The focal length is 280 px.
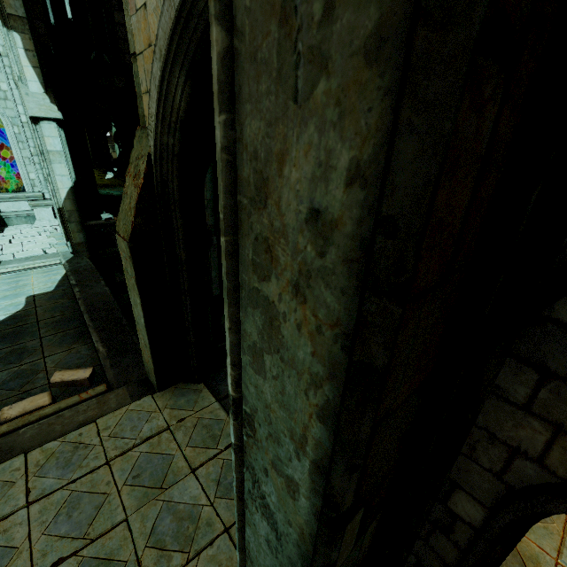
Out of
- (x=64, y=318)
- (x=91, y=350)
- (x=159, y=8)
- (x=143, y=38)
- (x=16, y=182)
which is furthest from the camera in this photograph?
(x=16, y=182)

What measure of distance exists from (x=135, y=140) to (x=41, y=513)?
16.9ft

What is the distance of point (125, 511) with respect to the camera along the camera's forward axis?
3.62m

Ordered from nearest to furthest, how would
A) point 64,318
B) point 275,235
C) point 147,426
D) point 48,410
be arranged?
point 275,235 → point 147,426 → point 48,410 → point 64,318

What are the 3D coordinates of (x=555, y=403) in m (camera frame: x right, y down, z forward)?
(1.17, 0.52, 1.22)

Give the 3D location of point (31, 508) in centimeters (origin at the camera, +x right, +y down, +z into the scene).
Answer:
(-320, 285, 359)

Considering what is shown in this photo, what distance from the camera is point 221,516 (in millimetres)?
3592

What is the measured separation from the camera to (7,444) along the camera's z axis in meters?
4.40

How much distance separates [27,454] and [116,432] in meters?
1.16

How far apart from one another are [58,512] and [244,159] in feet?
16.6

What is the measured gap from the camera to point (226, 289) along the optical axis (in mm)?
919

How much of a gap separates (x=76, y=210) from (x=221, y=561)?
40.5 feet

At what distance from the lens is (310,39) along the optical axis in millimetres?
497

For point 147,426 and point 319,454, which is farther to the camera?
point 147,426

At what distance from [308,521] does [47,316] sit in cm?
882

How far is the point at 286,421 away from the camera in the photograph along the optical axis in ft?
2.97

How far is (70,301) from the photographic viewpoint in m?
7.96

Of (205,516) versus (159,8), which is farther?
(205,516)

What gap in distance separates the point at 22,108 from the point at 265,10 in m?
19.1

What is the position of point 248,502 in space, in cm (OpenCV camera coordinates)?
(-17, 109, 141)

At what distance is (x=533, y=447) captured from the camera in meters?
1.32

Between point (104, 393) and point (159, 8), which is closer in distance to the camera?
point (159, 8)

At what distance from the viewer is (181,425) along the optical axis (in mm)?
4691
